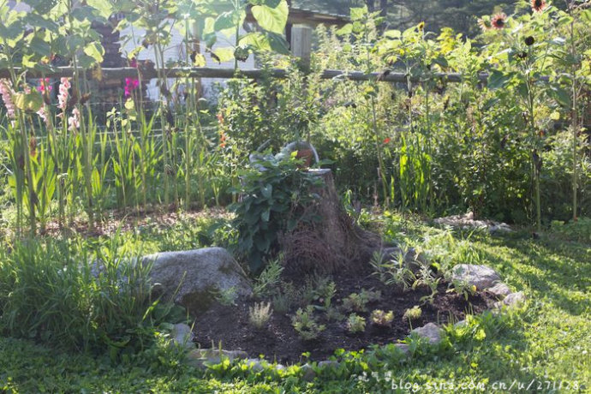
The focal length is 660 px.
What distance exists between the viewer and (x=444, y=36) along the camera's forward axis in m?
6.97

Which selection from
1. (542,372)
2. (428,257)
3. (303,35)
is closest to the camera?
(542,372)

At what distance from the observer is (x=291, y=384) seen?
292 centimetres

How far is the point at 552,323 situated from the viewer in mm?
3568

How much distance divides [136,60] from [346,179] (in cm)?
245

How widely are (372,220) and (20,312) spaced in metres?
3.00

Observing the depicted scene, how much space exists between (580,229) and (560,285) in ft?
4.32

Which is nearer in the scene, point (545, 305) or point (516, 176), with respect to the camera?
point (545, 305)

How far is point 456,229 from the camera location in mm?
5703

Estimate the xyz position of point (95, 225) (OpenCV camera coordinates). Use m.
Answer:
(-1.68, 0.24, 5.51)

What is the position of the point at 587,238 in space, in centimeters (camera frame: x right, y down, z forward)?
(245, 35, 552)

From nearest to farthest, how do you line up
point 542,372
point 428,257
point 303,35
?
point 542,372 < point 428,257 < point 303,35

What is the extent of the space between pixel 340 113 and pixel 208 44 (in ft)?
7.49

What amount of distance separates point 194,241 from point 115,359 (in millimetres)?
1781

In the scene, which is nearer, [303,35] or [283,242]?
[283,242]

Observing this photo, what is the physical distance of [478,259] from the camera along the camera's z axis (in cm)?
458

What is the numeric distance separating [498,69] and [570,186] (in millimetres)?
1362

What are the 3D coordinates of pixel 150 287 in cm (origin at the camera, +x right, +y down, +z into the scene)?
(-77, 48, 347)

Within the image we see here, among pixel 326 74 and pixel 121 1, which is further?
pixel 326 74

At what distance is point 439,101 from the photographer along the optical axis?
23.9ft

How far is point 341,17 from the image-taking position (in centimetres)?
1633

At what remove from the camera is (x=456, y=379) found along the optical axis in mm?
2967

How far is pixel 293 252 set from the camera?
4.29 meters
